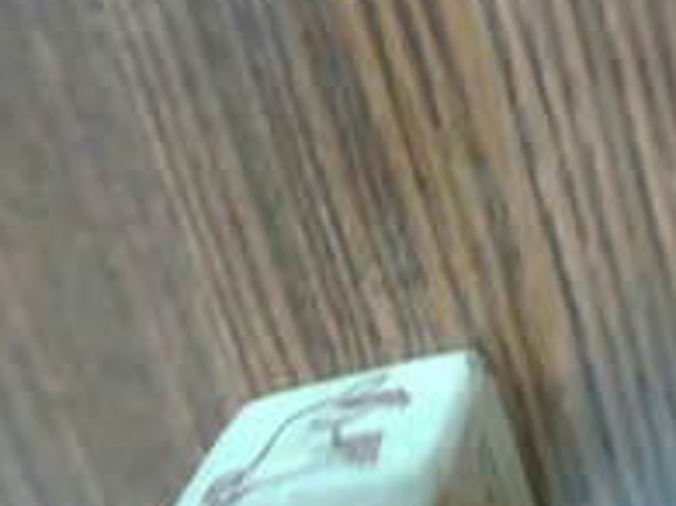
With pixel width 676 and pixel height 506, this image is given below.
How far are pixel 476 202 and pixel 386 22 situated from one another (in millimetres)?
21

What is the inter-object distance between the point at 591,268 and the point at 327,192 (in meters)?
0.029

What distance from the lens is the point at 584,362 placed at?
0.122 metres

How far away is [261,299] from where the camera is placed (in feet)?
0.422

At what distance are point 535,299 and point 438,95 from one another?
2.4 cm

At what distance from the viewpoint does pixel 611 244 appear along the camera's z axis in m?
0.117

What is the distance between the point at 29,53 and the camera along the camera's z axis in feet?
0.412

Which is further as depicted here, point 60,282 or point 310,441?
point 60,282

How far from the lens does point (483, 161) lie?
117 millimetres

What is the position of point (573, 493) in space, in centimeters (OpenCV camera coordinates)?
(2.7, 2.8, 12.7)

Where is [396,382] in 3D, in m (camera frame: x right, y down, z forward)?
(0.007, 0.014, 0.121)

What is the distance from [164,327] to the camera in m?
0.133

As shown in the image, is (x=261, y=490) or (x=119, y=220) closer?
(x=261, y=490)

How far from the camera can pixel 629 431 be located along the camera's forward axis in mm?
123

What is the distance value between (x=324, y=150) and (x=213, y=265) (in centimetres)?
1.9

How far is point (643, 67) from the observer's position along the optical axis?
110mm

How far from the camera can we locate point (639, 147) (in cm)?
11.3

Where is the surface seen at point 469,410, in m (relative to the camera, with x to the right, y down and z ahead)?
(0.013, 0.016, 0.113)

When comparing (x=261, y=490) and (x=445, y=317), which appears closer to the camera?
(x=261, y=490)

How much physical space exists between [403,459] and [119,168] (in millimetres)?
48
